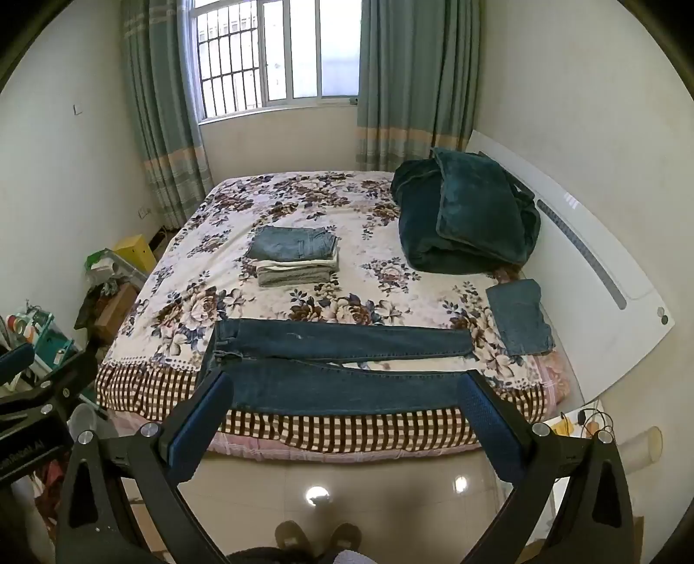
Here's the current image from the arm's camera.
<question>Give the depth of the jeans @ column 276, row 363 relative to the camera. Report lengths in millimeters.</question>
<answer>814</answer>
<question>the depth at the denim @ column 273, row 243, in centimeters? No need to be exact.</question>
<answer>108</answer>
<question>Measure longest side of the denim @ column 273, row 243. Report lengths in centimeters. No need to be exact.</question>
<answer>36</answer>
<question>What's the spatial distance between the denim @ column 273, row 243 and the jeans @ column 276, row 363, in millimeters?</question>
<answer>518</answer>
